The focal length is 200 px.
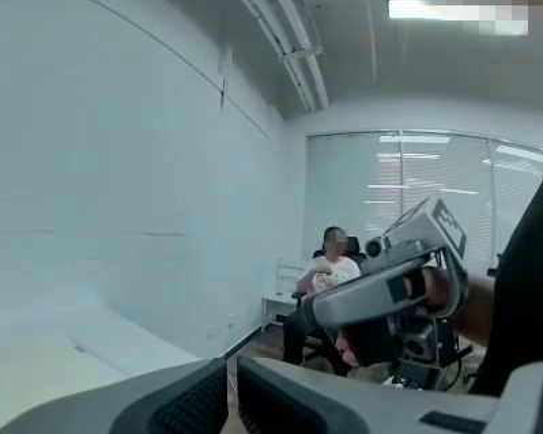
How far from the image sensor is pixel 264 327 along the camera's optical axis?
2.08 m

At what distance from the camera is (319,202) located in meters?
2.42

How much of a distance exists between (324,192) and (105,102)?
2.17m

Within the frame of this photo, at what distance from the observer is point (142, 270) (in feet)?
2.65

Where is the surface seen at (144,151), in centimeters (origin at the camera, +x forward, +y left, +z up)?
(85.5, 57.7, 33.3)

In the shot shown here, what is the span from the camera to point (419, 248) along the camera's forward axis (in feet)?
0.54

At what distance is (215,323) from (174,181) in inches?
40.28

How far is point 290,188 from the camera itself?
98.94 inches

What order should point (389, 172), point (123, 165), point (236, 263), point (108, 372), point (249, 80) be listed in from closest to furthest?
1. point (108, 372)
2. point (123, 165)
3. point (236, 263)
4. point (249, 80)
5. point (389, 172)

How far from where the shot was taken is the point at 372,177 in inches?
88.80

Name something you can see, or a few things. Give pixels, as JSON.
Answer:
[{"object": "folder", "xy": [33, 380]}]

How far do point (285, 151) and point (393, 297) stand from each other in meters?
2.59

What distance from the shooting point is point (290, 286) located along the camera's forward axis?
236.0 centimetres

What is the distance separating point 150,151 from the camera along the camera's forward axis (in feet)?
2.91

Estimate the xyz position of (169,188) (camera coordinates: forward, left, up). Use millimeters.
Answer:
(992, 521, 165)

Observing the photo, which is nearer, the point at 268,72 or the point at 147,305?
the point at 147,305

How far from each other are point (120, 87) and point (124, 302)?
98.1 cm

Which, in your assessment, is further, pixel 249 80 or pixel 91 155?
pixel 249 80
